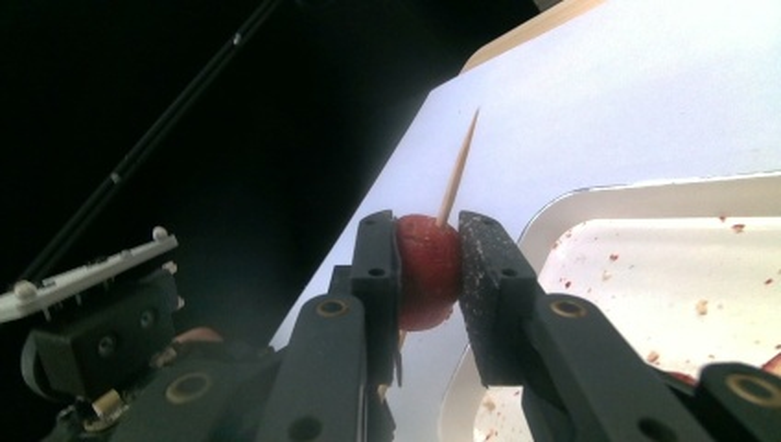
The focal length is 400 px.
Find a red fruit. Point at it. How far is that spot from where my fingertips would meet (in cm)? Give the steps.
Where the fingertips would meet: at (421, 243), depth: about 11.2 cm
Red fruit: at (428, 267), depth: about 9.2 cm
Ahead = object depth - fingertip depth = 9.2 - 11.2 = -2.0 cm
Right of the fingertips: about 0.0 cm
Down from the fingertips: about 0.4 cm
Distance = sqrt(ahead^2 + right^2 + down^2) = sqrt((-2.0)^2 + 0.0^2 + 0.4^2) = 2.0 cm
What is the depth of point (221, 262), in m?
1.058
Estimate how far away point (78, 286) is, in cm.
14.1
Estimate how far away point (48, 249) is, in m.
0.922
